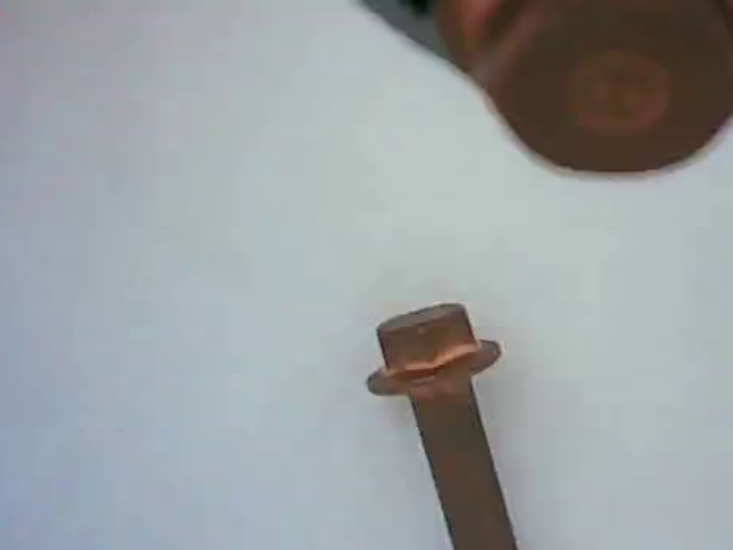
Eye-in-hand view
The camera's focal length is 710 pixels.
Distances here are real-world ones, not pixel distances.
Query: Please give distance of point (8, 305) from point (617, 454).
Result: 21.6 centimetres
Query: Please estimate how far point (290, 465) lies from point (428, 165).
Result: 11.3 centimetres
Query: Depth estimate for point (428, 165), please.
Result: 24.2 centimetres
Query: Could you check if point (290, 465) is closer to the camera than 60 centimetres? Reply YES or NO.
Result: YES
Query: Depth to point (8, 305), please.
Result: 25.8 centimetres
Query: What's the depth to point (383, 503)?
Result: 24.3 centimetres
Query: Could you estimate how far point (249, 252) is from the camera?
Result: 24.9 centimetres
